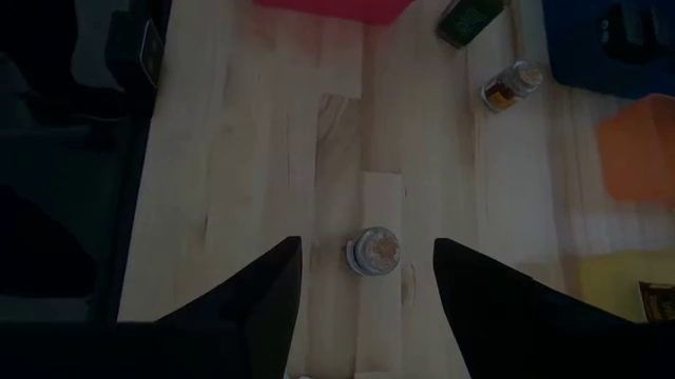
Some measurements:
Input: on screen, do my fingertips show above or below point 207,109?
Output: In the picture, the fingertips are below point 207,109.
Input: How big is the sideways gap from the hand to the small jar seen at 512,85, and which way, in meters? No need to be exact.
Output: 0.18 m to the right or so.
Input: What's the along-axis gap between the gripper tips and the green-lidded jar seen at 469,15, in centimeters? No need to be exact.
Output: Still 31 cm.
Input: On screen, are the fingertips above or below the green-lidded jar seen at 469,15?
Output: In the image, the fingertips are below the green-lidded jar seen at 469,15.
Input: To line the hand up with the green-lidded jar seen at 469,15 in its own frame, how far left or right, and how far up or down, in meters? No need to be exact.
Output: It's 0.13 m to the right and 0.11 m up in the gripper's frame.
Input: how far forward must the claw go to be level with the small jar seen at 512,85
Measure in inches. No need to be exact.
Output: 12 in from the fingertips.
